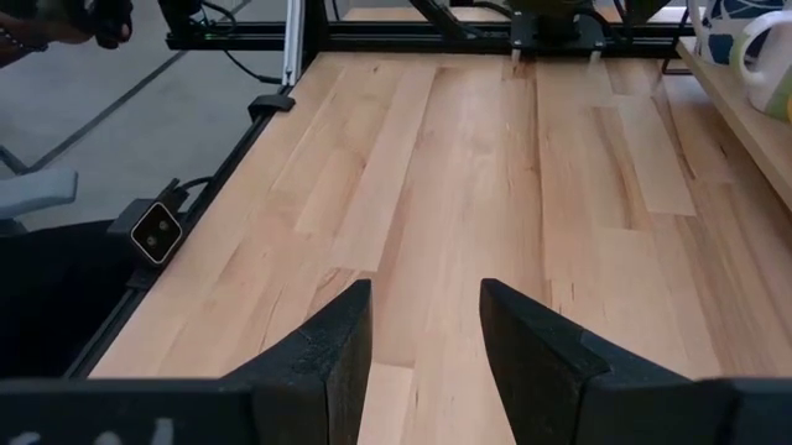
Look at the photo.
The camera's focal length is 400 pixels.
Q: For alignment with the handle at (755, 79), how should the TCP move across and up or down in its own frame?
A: 12.8 inches right / 2.1 inches up
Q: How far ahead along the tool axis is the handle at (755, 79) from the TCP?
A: 11.7 inches
